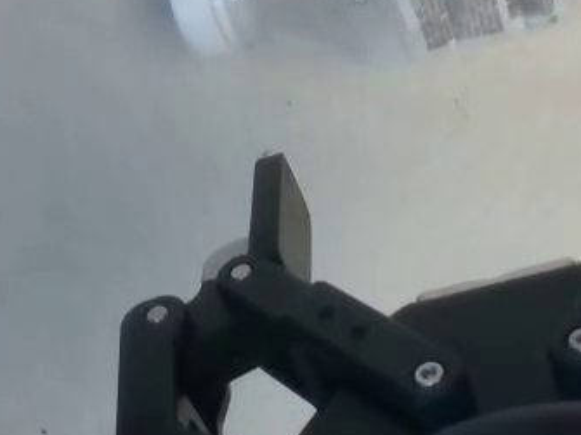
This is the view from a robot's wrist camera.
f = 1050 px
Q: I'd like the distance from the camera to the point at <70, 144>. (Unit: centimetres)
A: Around 43 centimetres
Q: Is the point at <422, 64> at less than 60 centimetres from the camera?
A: Yep
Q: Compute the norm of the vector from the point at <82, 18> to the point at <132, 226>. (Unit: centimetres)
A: Around 10 centimetres
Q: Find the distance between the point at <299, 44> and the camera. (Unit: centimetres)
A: Around 40 centimetres
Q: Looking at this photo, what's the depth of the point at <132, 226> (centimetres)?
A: Around 45 centimetres
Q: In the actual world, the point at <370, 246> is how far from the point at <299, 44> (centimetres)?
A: Around 10 centimetres
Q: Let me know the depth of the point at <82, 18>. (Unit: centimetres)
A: Around 39 centimetres
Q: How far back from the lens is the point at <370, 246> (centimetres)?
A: Around 46 centimetres
